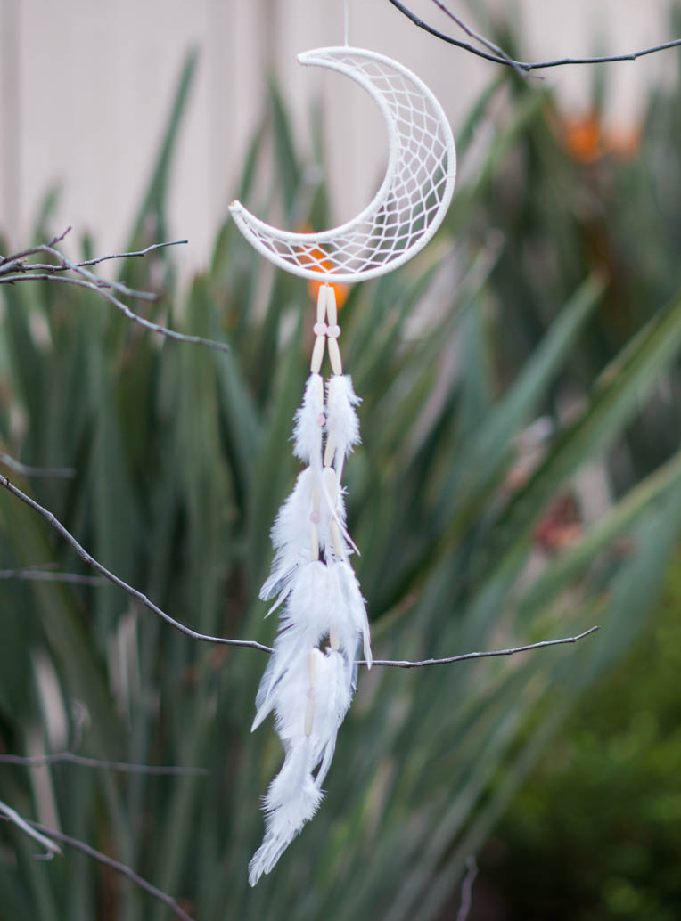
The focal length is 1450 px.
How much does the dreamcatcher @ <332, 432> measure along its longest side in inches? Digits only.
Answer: 20
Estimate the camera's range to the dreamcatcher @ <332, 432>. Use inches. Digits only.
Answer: 36
